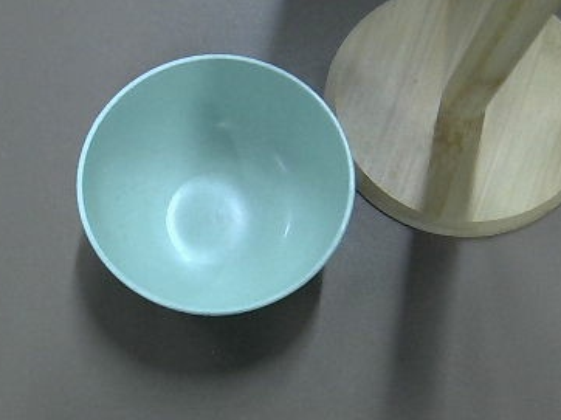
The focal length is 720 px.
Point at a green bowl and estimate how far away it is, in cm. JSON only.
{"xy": [217, 169], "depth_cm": 39.3}
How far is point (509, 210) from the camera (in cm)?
37.8
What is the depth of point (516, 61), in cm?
33.1
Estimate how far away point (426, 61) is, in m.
0.398
